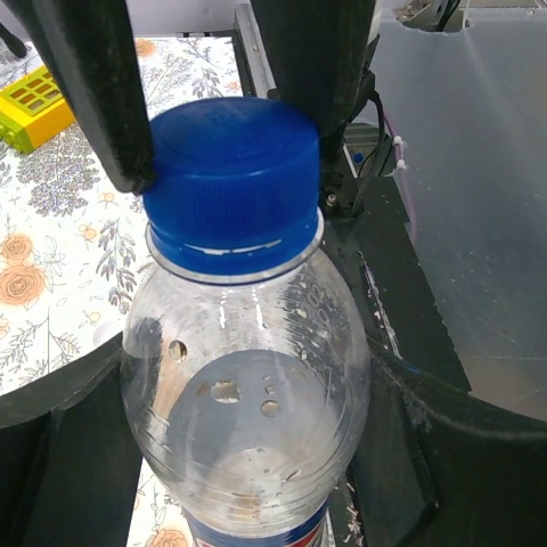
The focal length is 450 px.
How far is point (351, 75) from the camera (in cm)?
6.9
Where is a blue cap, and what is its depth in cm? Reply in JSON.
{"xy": [234, 193], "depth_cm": 6.3}
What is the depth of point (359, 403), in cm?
10.2
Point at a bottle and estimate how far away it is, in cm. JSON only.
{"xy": [246, 364], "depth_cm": 8.5}
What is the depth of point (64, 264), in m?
0.41
